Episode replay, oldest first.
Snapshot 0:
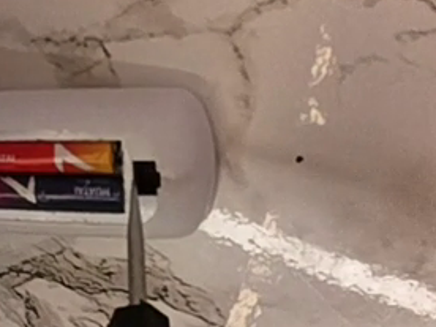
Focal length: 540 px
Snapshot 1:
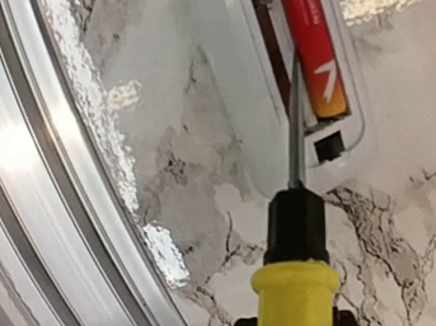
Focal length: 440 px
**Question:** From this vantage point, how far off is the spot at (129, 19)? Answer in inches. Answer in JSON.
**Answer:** {"value_in": 5.5}

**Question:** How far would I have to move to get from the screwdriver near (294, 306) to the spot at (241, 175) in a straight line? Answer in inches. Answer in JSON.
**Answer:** {"value_in": 3.1}

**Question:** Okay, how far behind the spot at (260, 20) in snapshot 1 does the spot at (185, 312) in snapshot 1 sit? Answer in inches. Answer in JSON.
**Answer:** {"value_in": 2.0}

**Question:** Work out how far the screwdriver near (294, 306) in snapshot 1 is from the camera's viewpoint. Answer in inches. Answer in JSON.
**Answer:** {"value_in": 3.2}

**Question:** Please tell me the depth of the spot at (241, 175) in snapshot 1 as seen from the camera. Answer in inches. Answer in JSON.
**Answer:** {"value_in": 6.1}

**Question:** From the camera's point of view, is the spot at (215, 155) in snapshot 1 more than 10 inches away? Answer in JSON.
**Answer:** {"value": false}

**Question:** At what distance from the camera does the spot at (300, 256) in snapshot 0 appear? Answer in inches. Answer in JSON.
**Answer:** {"value_in": 6.5}

